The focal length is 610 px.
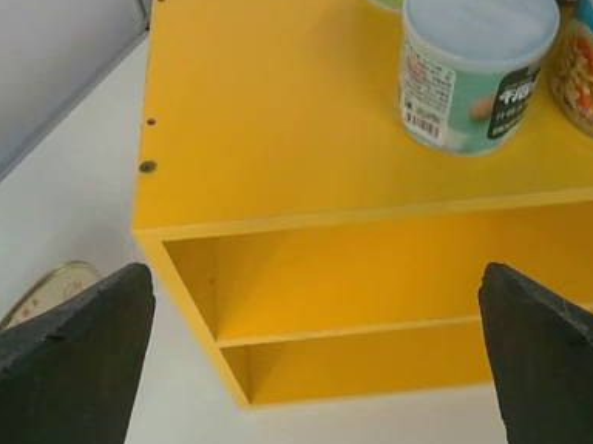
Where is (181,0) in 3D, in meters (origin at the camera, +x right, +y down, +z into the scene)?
(-0.072, -0.140, 0.379)

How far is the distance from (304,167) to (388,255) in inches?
6.77

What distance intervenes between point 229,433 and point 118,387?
48.9cm

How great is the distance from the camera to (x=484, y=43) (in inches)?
9.72

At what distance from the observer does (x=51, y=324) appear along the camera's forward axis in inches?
4.09

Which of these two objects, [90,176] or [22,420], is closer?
[22,420]

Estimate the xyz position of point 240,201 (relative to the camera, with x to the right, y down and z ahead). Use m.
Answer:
(-0.028, -0.010, 0.300)

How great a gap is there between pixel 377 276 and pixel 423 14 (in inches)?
9.12

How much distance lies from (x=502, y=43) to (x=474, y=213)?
9.49 inches

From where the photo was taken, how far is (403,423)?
57.5 cm

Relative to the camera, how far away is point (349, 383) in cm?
59.2

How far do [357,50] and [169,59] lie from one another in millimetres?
110

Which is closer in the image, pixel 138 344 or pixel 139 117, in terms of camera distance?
pixel 138 344

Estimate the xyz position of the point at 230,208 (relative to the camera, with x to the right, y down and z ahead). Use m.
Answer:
(-0.032, -0.007, 0.298)

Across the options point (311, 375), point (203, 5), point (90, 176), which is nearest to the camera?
point (203, 5)

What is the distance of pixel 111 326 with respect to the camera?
0.121 meters

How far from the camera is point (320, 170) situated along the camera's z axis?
306mm

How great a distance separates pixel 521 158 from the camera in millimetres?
301

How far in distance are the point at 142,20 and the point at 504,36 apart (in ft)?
2.638

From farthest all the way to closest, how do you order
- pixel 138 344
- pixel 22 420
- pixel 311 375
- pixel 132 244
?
pixel 132 244
pixel 311 375
pixel 138 344
pixel 22 420

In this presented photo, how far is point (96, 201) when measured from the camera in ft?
2.411

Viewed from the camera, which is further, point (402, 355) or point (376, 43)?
point (402, 355)

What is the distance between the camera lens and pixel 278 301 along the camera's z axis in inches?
17.52
